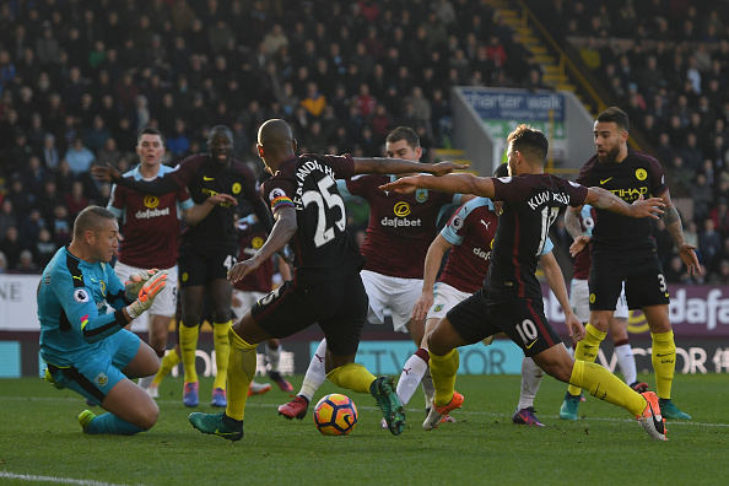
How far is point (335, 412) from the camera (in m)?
15.102
